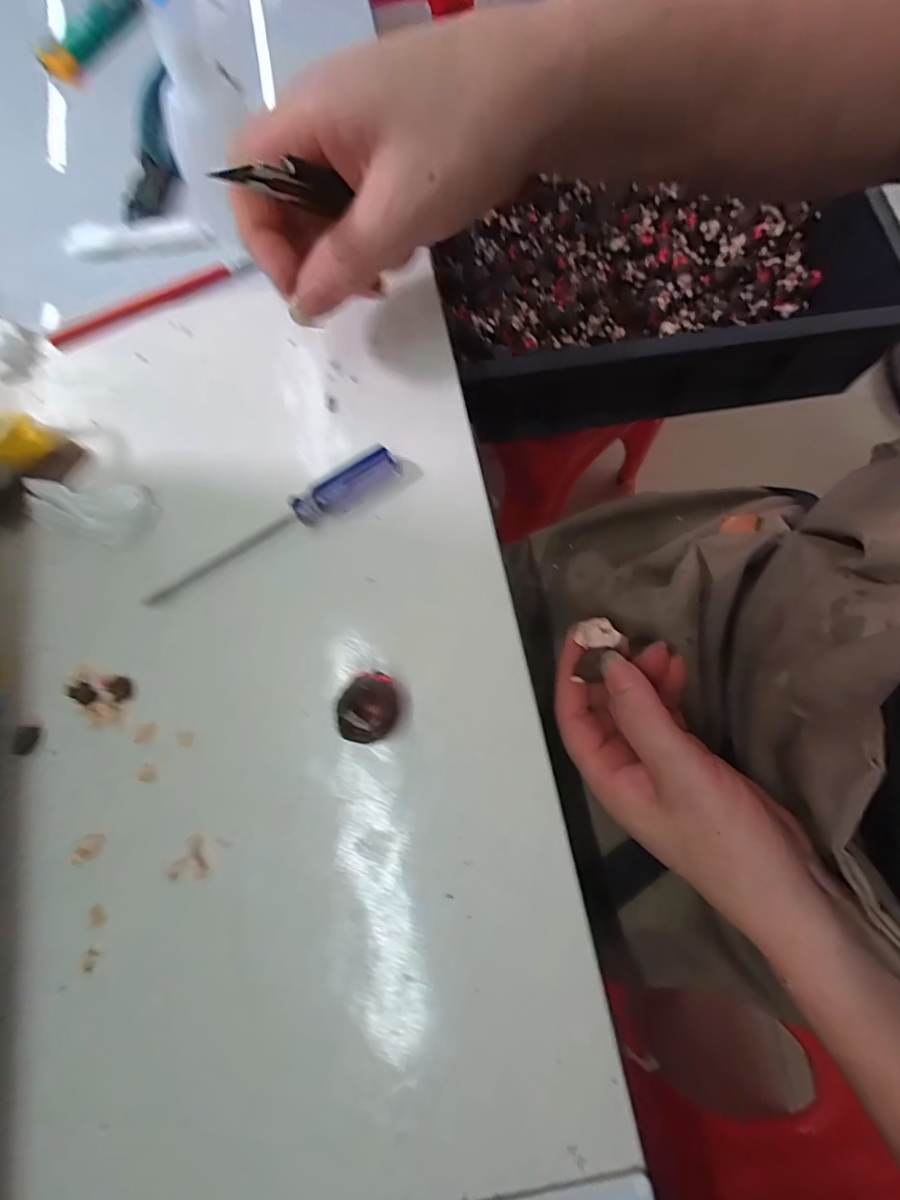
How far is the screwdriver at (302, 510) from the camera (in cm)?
21.7
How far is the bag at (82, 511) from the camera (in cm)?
22.1
